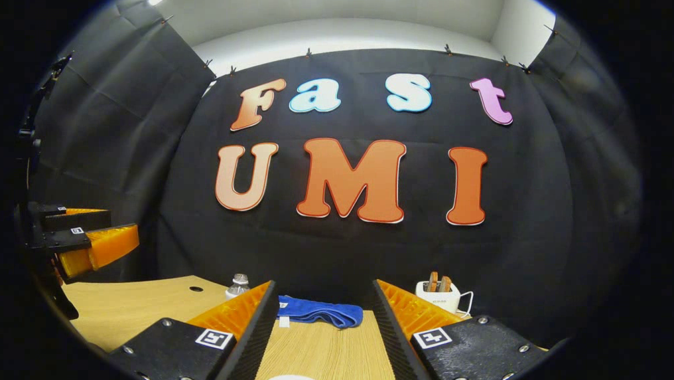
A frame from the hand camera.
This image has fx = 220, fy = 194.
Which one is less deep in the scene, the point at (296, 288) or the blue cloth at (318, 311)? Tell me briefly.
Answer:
Closer: the blue cloth at (318, 311)
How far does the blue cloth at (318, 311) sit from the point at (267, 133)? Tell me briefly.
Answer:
Just about 787 millimetres.
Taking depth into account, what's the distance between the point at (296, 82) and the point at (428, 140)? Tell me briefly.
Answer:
approx 705 millimetres
